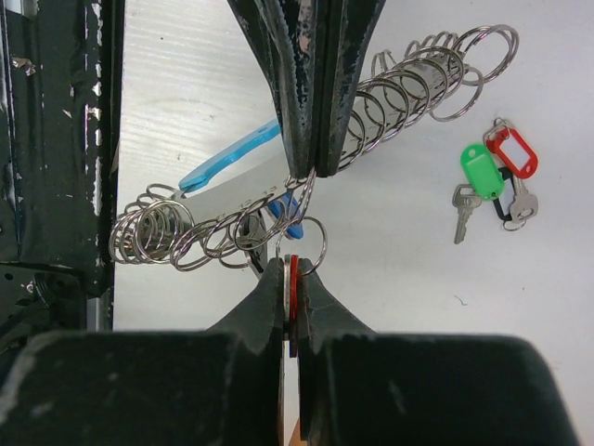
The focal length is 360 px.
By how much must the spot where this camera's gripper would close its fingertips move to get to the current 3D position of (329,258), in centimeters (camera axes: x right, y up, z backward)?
(2.9, -1.3, -16.0)

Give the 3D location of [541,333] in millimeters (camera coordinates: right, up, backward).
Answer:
(239, -106, -350)

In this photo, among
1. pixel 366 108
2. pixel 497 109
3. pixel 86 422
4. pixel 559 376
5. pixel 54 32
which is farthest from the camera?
pixel 559 376

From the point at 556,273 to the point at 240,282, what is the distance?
0.28 meters

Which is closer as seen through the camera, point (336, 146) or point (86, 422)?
point (86, 422)

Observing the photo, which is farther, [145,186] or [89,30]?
[145,186]

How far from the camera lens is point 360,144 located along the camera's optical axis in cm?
13.8

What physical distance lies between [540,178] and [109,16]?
34.2 cm

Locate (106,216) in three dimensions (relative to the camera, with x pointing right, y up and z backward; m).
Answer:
(-0.151, 0.006, -0.286)

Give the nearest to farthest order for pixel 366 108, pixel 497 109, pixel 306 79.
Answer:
pixel 306 79 → pixel 366 108 → pixel 497 109

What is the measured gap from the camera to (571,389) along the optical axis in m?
0.38

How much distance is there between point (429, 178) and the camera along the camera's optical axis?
28.8 centimetres

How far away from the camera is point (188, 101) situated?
0.848ft

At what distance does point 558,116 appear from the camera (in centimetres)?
27.5

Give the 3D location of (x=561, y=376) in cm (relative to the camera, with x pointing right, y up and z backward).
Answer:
(27.5, -15.8, -37.1)

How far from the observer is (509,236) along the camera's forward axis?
1.016 feet

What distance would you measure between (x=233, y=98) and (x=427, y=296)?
237 millimetres

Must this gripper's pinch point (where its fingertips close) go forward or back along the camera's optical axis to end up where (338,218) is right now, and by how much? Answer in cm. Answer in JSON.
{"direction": "forward", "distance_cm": 14.7}

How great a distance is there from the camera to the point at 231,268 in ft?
1.01

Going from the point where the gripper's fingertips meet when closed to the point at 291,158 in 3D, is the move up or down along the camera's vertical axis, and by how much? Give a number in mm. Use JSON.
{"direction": "up", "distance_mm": 35}

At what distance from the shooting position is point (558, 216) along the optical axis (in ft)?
1.00

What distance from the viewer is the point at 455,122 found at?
0.27 m

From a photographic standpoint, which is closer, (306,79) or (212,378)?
(212,378)

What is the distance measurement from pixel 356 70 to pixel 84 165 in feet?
0.84

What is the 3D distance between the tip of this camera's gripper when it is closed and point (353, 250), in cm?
16.6

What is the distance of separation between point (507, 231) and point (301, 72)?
0.29m

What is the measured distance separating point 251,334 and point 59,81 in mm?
263
